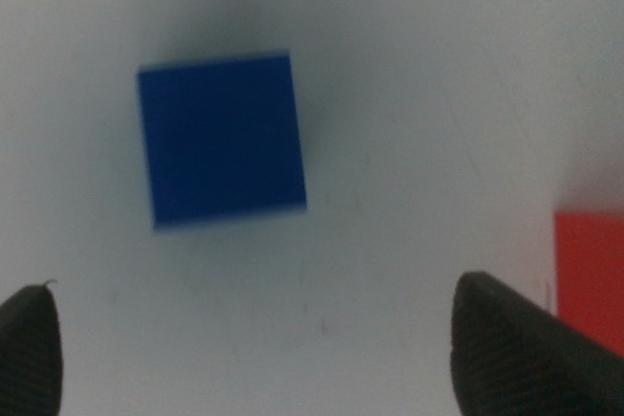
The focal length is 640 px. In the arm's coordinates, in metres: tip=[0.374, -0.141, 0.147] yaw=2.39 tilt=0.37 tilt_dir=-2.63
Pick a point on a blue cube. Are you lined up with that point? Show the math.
Blue cube: pixel (221, 139)
Going straight down, the gripper lands at: (213, 226)
Offset right in the image: about 0.001 m
Offset up in the image: about 0.034 m
Image right, in the arm's axes = (cos(yaw), sin(yaw)) = (cos(2.39), sin(2.39)) = (-0.731, 0.683)
Image up, in the arm's axes = (-sin(yaw), cos(yaw)) = (-0.683, -0.731)
Move = offset right * image right + offset up * image up = 0.001 * (-0.731, 0.683) + 0.034 * (-0.683, -0.731) = (-0.024, -0.024) m
Target = tip + move = (0.374, -0.141) + (-0.024, -0.024) = (0.350, -0.165) m
Distance to move = sqrt((-0.024)^2 + (-0.024)^2) = 0.034 m
Lined up (within 0.02 m)? 0.034 >= 0.02, so no
